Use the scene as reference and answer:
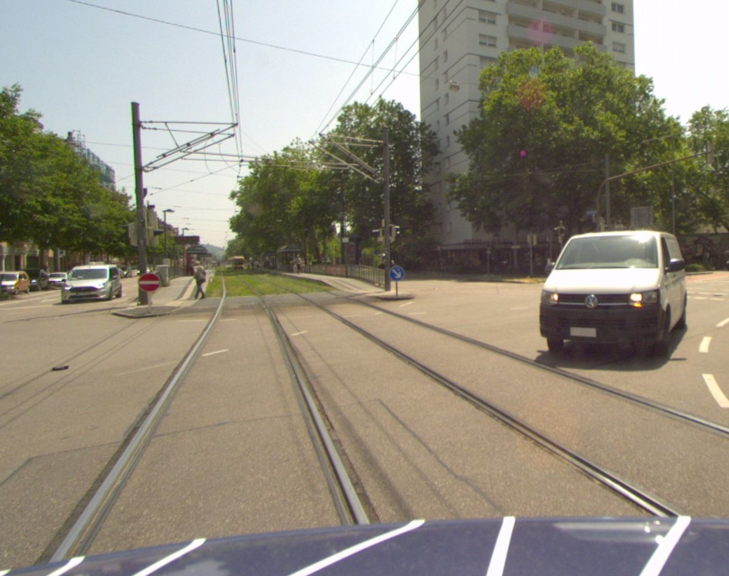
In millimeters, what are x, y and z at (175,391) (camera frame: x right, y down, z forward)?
(-2356, 1372, 8074)

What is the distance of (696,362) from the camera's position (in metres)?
6.60

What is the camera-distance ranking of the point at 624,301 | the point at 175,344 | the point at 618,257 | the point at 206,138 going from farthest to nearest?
the point at 206,138 > the point at 175,344 > the point at 618,257 > the point at 624,301

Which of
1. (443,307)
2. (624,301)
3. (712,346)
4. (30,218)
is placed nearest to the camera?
(624,301)

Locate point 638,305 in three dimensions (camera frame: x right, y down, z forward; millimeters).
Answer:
(3959, 289, 6783)

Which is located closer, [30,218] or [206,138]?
[206,138]

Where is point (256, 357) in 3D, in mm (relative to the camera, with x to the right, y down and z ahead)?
(-1696, 1188, 10049)

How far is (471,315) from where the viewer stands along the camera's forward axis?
14.4m

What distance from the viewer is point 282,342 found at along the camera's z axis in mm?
11699

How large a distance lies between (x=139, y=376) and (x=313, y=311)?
9190mm

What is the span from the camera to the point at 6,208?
3756cm

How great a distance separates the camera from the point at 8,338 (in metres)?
16.4

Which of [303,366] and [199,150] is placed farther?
[199,150]

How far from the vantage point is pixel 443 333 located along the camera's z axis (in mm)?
11337

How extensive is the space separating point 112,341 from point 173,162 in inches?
468

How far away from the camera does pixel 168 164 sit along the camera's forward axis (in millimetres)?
23757

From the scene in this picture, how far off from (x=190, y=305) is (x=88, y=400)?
15.7 m

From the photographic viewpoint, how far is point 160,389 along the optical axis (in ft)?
26.7

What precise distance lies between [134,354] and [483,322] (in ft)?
23.9

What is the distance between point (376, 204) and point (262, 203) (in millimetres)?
22237

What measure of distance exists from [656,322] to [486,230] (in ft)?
151

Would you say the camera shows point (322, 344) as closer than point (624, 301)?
No

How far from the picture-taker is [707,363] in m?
6.46
